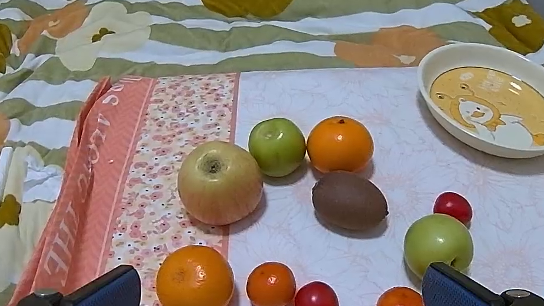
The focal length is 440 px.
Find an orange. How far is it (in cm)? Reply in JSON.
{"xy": [194, 284], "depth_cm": 29.6}
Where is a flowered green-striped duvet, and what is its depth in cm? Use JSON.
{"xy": [15, 53], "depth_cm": 97.2}
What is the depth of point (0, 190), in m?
0.655
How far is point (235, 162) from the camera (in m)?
0.357
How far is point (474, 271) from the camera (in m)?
0.335
